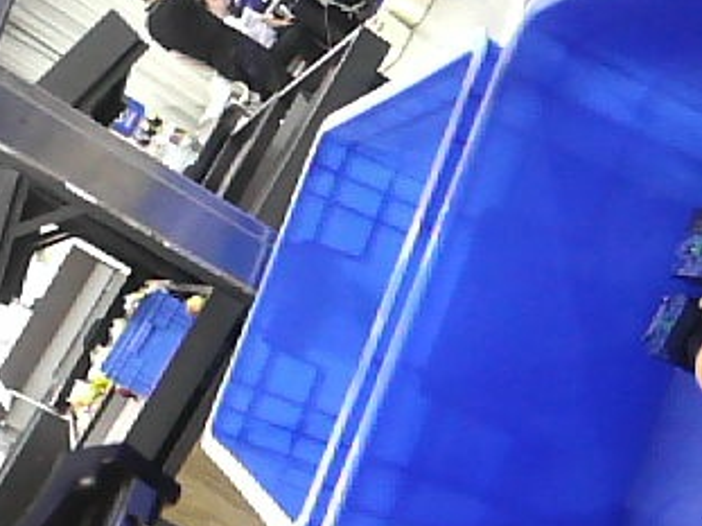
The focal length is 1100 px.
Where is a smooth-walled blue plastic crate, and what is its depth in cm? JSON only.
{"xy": [369, 202], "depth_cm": 105.5}
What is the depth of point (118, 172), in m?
1.05
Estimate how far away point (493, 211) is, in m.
0.58
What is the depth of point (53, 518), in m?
0.22
